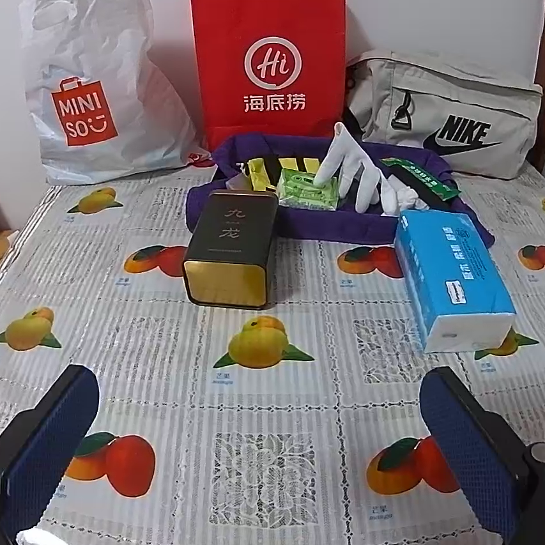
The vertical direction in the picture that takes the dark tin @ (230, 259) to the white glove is up.
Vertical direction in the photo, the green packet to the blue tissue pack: down.
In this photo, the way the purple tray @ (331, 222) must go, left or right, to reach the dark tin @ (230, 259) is left.
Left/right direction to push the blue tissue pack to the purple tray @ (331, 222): left.
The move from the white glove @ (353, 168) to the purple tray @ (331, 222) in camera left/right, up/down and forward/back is 0.034 meters to the left, 0.071 meters down and 0.026 meters back.
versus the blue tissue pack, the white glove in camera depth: farther
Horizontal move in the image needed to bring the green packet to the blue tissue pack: right.
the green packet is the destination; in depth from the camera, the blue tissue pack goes farther
